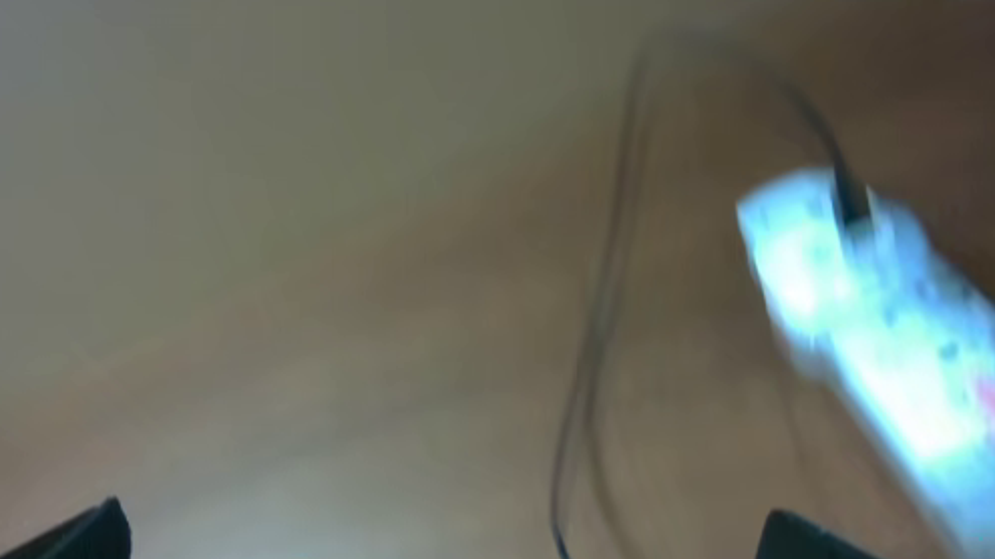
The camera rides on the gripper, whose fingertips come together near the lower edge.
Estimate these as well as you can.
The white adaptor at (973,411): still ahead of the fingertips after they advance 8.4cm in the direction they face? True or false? true
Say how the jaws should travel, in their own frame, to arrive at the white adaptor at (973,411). 21.7cm right, then 7.9cm down, then 15.2cm forward
